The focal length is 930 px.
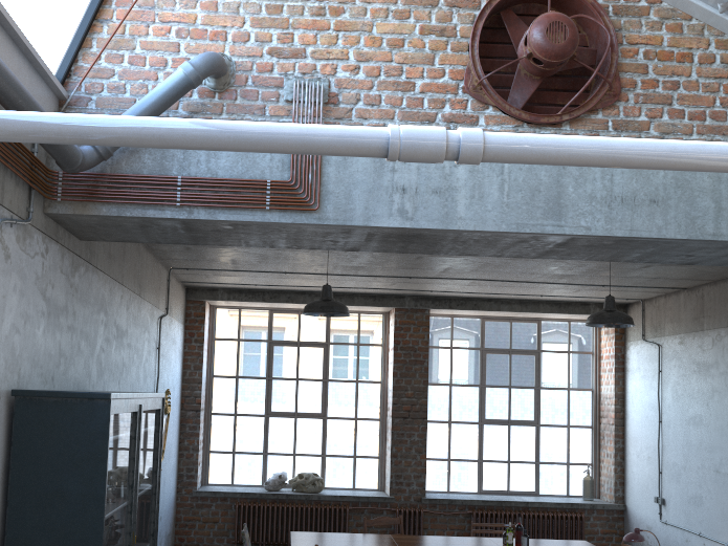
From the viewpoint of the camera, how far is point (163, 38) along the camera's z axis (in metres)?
6.20

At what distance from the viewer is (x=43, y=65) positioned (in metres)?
5.48

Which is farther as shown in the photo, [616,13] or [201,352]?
[201,352]

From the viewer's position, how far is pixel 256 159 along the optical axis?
603 cm

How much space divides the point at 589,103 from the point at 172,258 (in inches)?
243

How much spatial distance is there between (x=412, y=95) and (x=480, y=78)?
0.47 m

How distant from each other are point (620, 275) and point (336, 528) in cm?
563

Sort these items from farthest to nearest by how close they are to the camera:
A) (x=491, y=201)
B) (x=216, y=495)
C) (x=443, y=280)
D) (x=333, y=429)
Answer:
(x=333, y=429) → (x=216, y=495) → (x=443, y=280) → (x=491, y=201)

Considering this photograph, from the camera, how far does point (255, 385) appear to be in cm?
1485

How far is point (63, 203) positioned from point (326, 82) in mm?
1895

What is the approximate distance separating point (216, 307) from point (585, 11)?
9.58m

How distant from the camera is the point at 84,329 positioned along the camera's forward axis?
718 centimetres

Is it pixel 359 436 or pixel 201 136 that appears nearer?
pixel 201 136

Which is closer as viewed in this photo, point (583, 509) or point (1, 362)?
point (1, 362)

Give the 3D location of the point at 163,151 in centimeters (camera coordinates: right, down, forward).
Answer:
(-130, -79, 599)

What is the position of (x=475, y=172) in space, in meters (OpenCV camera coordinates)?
(0.72, -0.66, 6.14)

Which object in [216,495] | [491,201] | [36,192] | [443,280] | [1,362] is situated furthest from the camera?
[216,495]

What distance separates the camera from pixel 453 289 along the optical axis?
1345cm

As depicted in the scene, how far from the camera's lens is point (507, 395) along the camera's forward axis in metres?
15.2

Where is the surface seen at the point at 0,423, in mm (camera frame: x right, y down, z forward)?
(-2050, 850, 5126)

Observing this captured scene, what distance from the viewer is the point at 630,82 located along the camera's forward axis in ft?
21.1

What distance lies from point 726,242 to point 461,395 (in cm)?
912

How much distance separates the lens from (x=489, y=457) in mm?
15013
